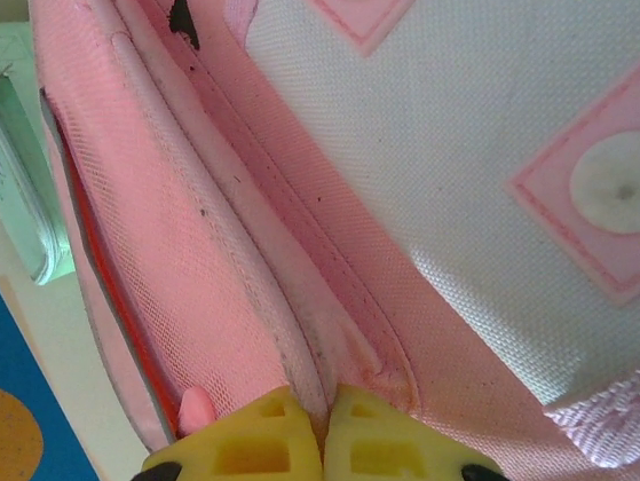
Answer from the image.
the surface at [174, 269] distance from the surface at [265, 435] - 5 centimetres
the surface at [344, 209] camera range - 11 centimetres
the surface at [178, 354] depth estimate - 11 centimetres
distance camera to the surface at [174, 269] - 10 centimetres
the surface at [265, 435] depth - 7 centimetres
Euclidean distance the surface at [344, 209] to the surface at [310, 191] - 1 centimetre
